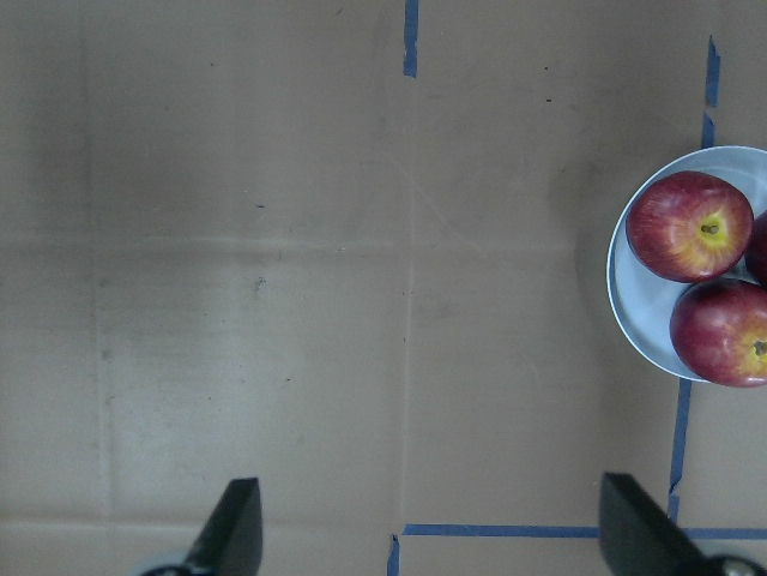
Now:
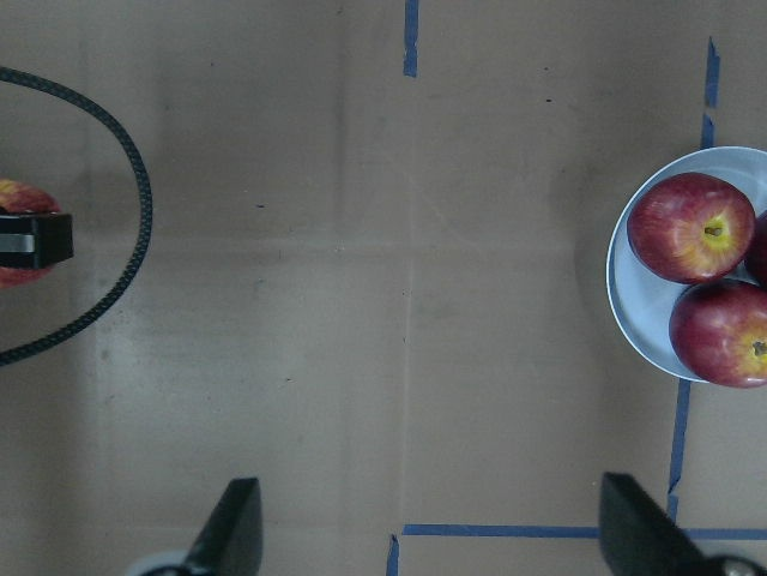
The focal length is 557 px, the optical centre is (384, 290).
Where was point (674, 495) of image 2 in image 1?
[675, 494]
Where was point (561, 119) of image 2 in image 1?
[561, 118]
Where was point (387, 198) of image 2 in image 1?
[387, 198]
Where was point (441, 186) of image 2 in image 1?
[441, 186]
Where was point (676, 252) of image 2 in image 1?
[672, 250]
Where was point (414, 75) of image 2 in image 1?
[413, 75]
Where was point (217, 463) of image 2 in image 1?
[218, 464]
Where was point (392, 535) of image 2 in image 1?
[392, 535]
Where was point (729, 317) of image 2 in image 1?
[730, 316]
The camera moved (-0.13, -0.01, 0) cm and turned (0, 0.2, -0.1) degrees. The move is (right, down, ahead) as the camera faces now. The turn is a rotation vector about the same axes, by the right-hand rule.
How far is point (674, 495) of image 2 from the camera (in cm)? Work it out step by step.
Match in image 1: (675, 494)
Lens distortion: small
Without the rotation = (675, 494) rotated by (0, -0.2, 0.1) degrees = (672, 494)
Disparity in x = 672 − 674 = -2 px, too small to triangulate
Depth by eye ≈ 47.2 cm
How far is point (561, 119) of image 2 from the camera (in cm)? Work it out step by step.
Match in image 1: (561, 118)
Lens distortion: small
Without the rotation = (561, 118) rotated by (0, -0.2, 0.1) degrees = (559, 118)
Disparity in x = 559 − 561 = -2 px, too small to triangulate
Depth by eye ≈ 43.0 cm
